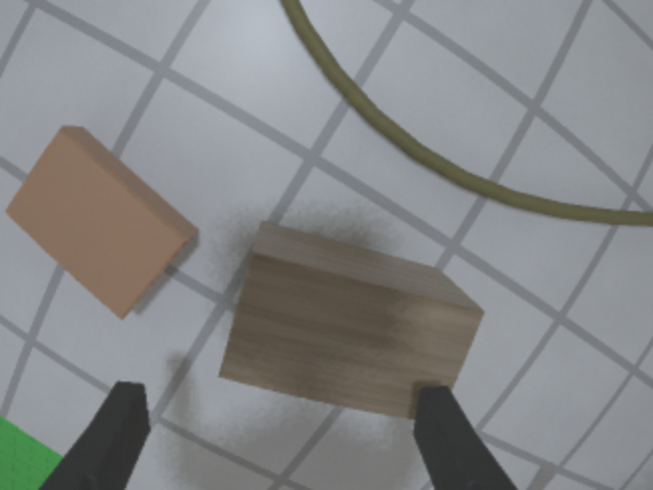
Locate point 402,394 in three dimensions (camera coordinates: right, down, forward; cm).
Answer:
(2.1, 4.1, 12.7)

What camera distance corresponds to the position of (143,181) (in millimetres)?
150

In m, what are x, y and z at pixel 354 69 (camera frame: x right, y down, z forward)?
(0.010, -0.057, 0.149)

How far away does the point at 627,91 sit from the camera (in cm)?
15.8

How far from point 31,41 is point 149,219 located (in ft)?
0.270

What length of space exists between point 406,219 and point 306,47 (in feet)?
0.216

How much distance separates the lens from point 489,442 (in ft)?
0.613

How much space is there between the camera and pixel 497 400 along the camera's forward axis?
0.597 feet

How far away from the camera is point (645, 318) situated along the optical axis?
181mm

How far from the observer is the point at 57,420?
170 mm

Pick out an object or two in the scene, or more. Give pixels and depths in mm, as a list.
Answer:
- block [346,324]: 121 mm

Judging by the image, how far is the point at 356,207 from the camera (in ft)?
0.523

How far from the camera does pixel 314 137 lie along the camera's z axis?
153 mm
